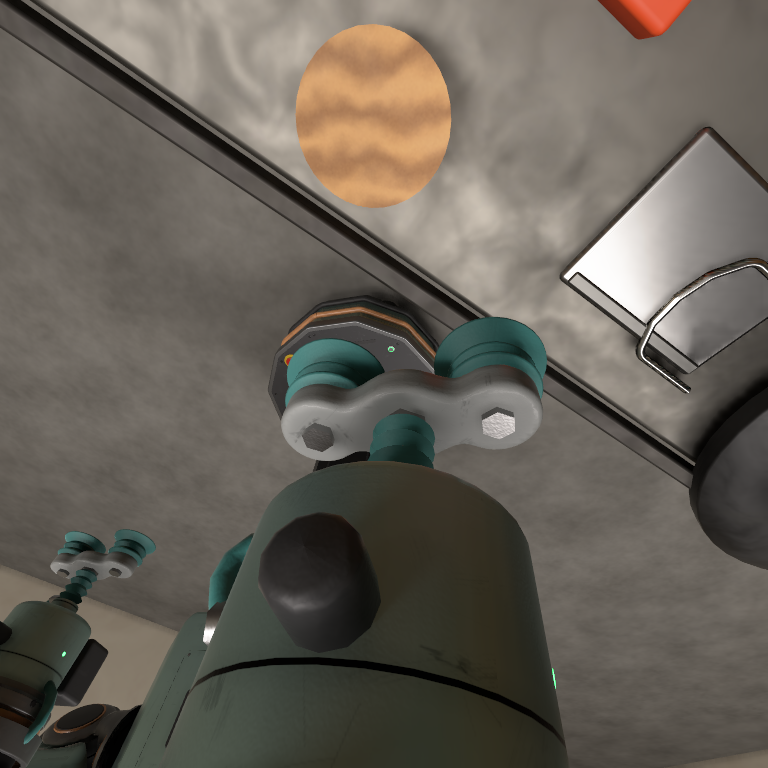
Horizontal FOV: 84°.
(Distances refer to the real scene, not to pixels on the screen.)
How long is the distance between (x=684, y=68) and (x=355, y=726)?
1.722ft

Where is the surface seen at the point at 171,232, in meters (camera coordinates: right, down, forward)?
(-0.680, -0.485, 1.369)

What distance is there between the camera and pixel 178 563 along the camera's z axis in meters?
2.563

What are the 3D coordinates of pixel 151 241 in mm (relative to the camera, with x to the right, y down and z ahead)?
(-758, -464, 1394)

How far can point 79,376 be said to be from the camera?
5.822ft

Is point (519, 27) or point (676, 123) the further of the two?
point (676, 123)

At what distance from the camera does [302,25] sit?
385mm

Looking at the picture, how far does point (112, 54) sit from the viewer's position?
415 millimetres

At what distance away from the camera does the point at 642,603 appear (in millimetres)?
2266

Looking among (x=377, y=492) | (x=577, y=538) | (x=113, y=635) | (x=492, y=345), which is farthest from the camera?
(x=113, y=635)

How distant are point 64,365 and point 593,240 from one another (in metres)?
2.003

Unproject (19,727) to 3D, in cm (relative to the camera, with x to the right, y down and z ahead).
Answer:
(-20.4, 19.2, 23.9)

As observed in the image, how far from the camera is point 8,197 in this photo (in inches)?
53.62

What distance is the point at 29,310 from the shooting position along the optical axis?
1.608m

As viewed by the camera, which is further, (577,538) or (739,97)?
(577,538)

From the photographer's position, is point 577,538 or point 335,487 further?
point 577,538

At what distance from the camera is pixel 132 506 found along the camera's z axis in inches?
89.51

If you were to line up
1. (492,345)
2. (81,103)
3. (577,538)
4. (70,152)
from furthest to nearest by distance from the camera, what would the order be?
(577,538) > (70,152) > (81,103) > (492,345)

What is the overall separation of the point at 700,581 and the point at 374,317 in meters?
2.138

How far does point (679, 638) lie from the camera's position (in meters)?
2.424

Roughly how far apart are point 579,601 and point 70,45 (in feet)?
9.139

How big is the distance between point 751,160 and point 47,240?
71.59 inches

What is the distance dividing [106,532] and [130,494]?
46.2 centimetres
